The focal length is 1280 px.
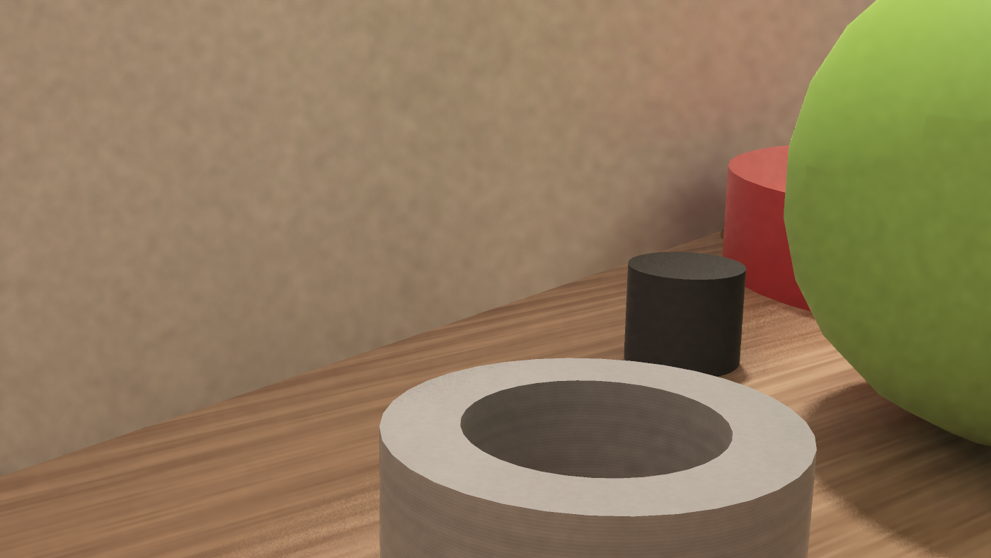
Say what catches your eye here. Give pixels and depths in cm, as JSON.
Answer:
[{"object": "cap", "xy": [685, 311], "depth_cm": 22.5}]

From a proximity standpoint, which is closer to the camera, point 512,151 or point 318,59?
point 318,59

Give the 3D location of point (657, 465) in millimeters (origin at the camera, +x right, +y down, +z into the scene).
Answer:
(21, 24, 167)

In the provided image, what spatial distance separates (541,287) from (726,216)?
5.3cm

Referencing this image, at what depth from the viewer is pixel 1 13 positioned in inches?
6.68

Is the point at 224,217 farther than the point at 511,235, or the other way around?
the point at 511,235

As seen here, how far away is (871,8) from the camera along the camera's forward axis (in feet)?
0.633

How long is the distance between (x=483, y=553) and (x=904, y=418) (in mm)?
104

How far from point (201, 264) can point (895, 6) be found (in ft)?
0.368

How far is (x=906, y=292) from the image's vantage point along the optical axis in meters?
0.173

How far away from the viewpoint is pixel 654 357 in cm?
22.9

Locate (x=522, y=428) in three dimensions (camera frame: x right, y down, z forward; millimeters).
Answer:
(4, 19, 166)

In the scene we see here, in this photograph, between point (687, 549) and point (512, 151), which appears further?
point (512, 151)

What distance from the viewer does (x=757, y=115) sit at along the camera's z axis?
35.6 cm

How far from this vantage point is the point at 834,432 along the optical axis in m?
0.204

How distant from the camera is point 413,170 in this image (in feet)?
0.794

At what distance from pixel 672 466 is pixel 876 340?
0.127 ft

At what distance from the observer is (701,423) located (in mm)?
160
